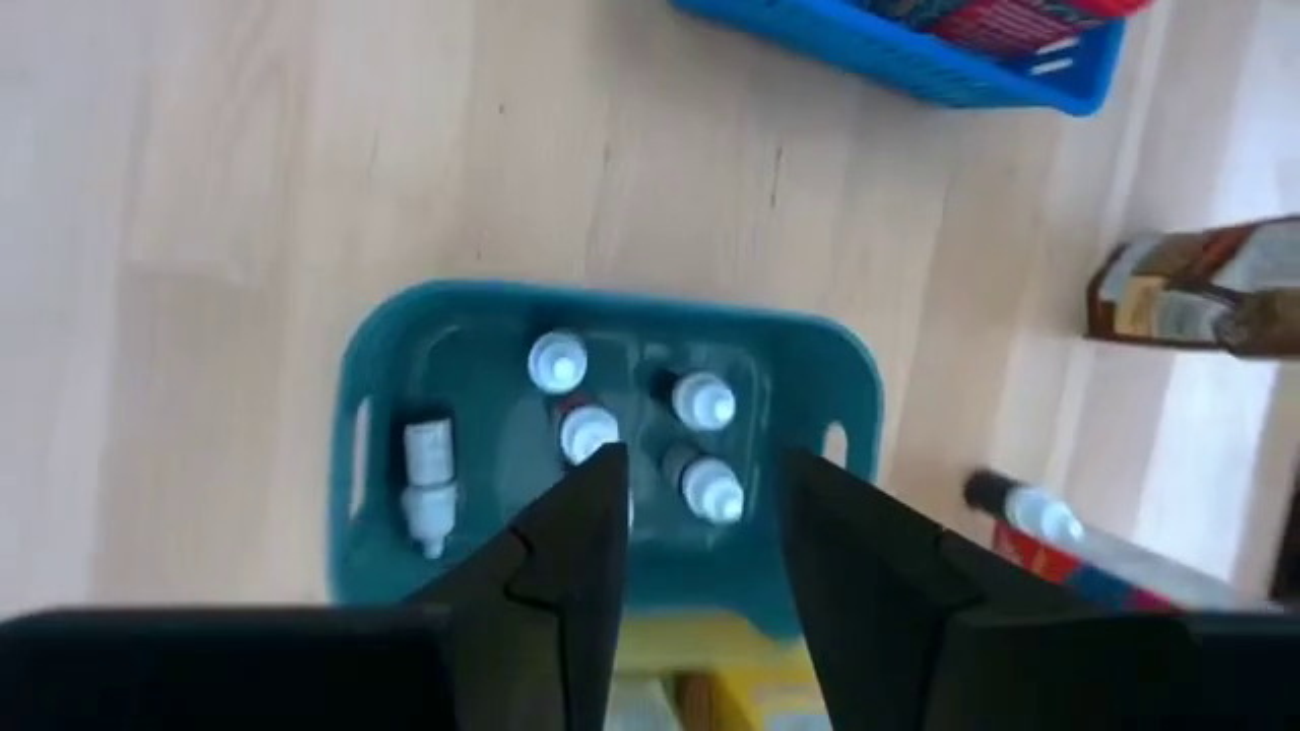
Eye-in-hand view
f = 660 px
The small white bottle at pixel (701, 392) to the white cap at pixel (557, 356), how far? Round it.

5 centimeters

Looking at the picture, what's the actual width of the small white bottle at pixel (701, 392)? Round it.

2 centimeters

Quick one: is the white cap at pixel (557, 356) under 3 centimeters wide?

yes

